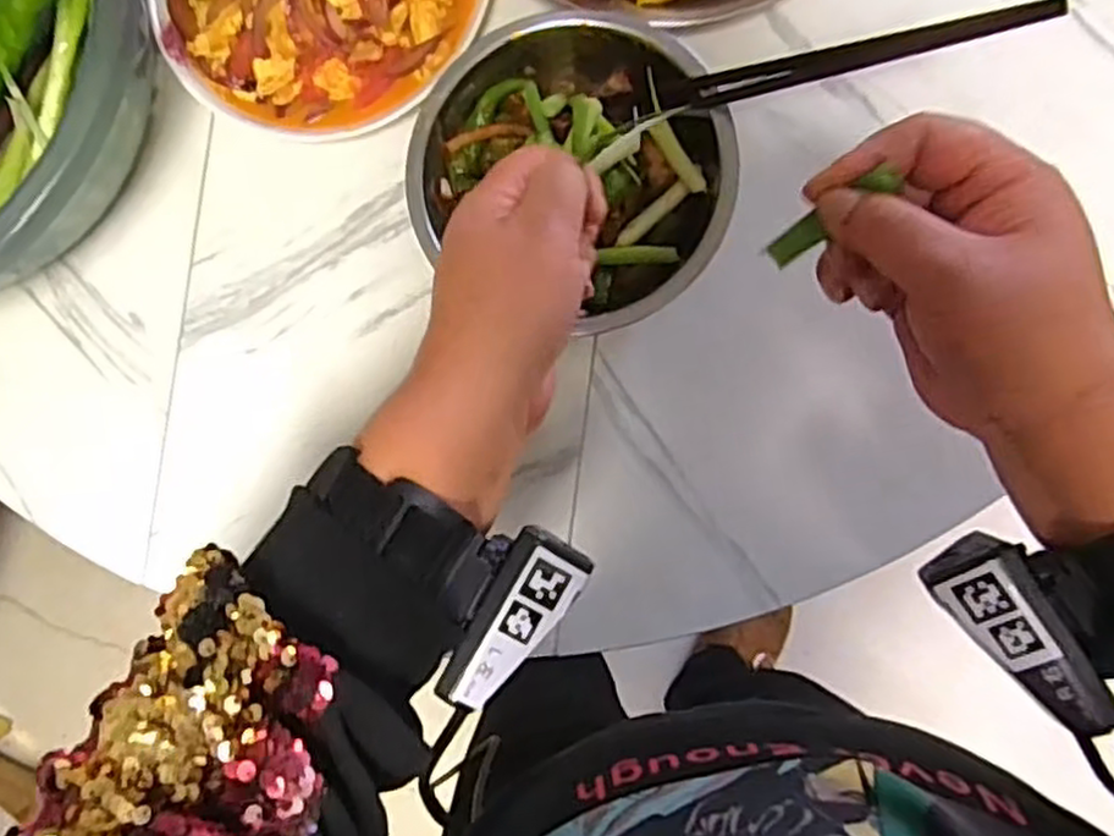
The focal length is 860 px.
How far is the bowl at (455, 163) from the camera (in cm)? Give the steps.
Endpoints: (404, 177), (739, 177)
True size: about 18.2 cm
Size in pixels = 739 - 404 = 335 px
Depth = focal length * true size / size in pixels = 860 * 18.2 / 335 = 46.7 cm
